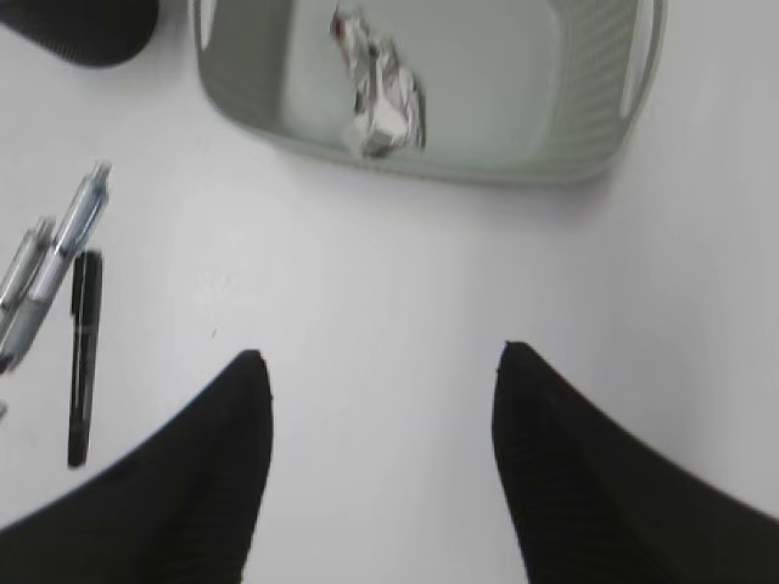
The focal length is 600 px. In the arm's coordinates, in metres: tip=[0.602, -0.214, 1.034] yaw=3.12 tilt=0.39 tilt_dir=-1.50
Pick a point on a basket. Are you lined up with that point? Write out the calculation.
Basket: at (426, 163)
Where the gripper would land: (394, 296)
Gap right in the image ~ 0.019 m
Gap up in the image ~ 0.077 m
Image right, in the arm's axes = (cos(yaw), sin(yaw)) = (cos(3.12), sin(3.12)) = (-1.000, 0.022)
Image up, in the arm's axes = (-sin(yaw), cos(yaw)) = (-0.022, -1.000)
Move = gap right * image right + gap up * image up = 0.019 * (-1.000, 0.022) + 0.077 * (-0.022, -1.000) = (-0.021, -0.077) m
Goal = tip + move = (0.602, -0.214) + (-0.021, -0.077) = (0.581, -0.291) m
Distance to move = sqrt((-0.021)**2 + (-0.077)**2) = 0.080 m
Lined up (within 0.02 m)? 0.080 >= 0.02, so no
